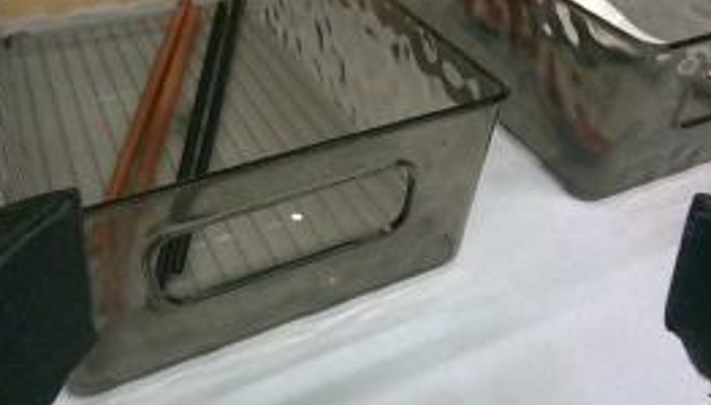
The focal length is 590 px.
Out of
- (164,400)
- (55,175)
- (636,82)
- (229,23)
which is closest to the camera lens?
(164,400)

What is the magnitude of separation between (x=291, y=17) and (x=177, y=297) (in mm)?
199

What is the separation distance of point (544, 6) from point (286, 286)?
16.0 cm

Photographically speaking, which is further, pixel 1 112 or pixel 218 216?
pixel 1 112

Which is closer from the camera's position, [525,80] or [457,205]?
[457,205]

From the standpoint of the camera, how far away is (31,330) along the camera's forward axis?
0.067 metres

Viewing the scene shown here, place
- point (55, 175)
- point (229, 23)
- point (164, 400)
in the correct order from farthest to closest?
point (229, 23) > point (55, 175) > point (164, 400)

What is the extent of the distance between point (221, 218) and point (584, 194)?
175 mm

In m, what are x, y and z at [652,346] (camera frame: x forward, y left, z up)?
(0.214, -0.105, -0.051)

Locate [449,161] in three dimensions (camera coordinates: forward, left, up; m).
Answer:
(0.192, -0.030, 0.013)

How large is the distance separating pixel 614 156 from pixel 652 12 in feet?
0.591

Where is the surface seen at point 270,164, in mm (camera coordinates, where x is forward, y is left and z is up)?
(153, 22, 10)

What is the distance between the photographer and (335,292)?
0.210 metres

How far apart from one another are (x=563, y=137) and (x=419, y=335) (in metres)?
0.116

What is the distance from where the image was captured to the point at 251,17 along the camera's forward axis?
0.367 metres

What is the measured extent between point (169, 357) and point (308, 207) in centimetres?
8.7

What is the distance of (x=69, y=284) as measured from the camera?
75 mm

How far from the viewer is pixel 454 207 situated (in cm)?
21.1

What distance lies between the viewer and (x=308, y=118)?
0.295m

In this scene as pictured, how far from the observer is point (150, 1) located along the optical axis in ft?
1.205

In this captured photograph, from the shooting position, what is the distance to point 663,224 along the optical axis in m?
0.262

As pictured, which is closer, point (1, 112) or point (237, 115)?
point (1, 112)

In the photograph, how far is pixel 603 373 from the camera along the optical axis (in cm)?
20.5
